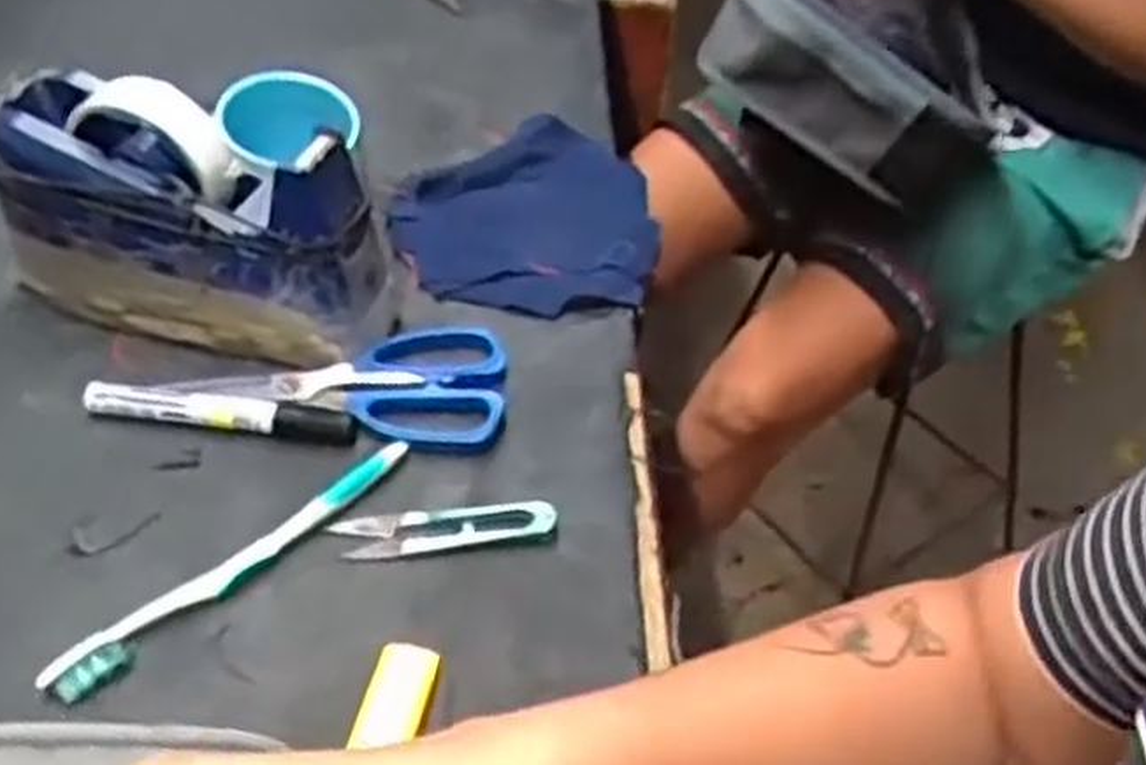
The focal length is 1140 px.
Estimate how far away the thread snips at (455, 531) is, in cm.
52.3
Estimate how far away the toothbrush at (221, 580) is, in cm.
49.9
